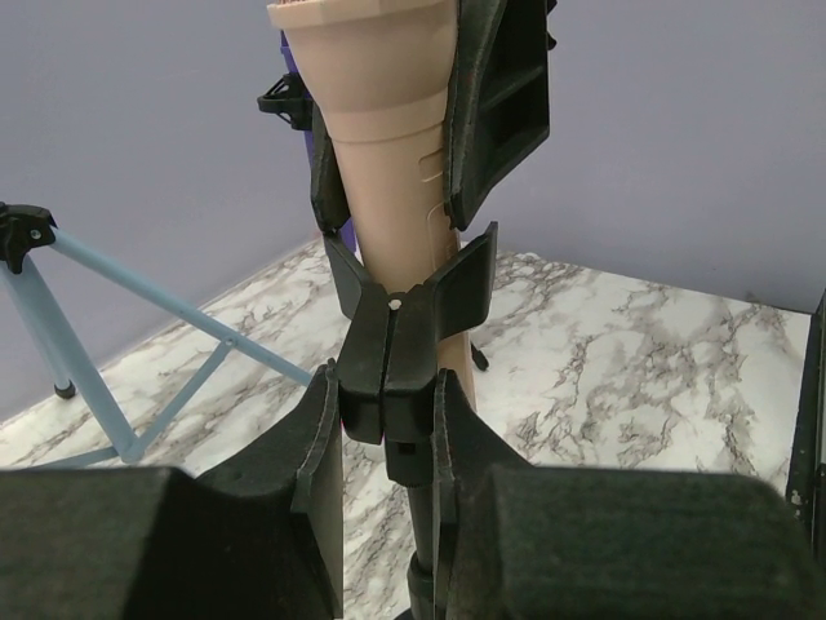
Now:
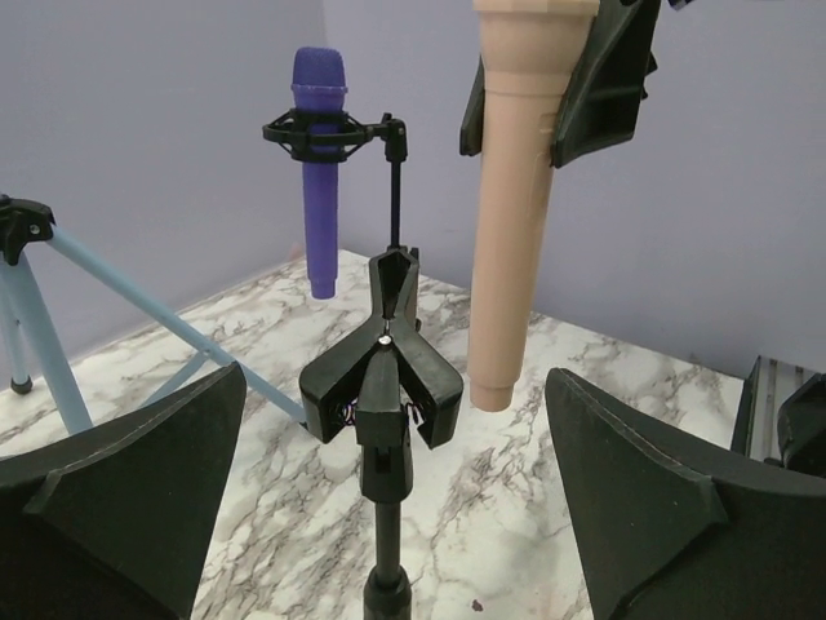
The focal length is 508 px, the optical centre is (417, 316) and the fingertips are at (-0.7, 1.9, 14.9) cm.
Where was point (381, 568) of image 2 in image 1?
[421, 553]
